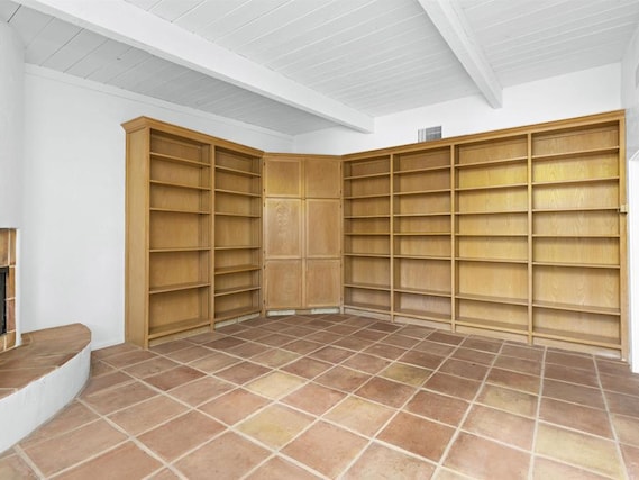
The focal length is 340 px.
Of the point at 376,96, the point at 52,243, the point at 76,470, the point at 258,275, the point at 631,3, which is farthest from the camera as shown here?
the point at 258,275

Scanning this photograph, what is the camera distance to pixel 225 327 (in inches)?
185

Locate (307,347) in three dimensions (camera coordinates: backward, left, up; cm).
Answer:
(-382, 13, -120)

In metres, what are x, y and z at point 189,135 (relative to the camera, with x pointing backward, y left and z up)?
(-4.23, 1.57, 1.27)

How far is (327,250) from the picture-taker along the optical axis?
540 cm

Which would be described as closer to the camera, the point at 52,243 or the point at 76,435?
the point at 76,435

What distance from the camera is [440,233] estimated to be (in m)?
4.44

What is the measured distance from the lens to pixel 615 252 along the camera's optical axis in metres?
3.57

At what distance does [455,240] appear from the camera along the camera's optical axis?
4440 mm

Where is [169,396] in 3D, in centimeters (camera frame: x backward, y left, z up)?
(-274, 117, -122)

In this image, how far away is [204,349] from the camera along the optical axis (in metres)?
3.85

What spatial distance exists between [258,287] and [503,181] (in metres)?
3.71

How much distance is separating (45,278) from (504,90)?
5.58 metres

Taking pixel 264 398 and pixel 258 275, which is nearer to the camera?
pixel 264 398

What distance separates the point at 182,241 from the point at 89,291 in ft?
3.71

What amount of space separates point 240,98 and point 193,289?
2597mm

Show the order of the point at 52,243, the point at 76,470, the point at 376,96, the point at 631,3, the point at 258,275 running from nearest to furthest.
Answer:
1. the point at 76,470
2. the point at 631,3
3. the point at 52,243
4. the point at 376,96
5. the point at 258,275

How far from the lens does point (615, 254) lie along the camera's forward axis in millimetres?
3567

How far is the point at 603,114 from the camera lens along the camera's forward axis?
3359mm

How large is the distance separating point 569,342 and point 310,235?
354 cm

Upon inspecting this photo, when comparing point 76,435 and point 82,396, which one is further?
point 82,396

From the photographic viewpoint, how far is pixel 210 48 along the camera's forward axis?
3207mm

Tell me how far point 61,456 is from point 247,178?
407 centimetres
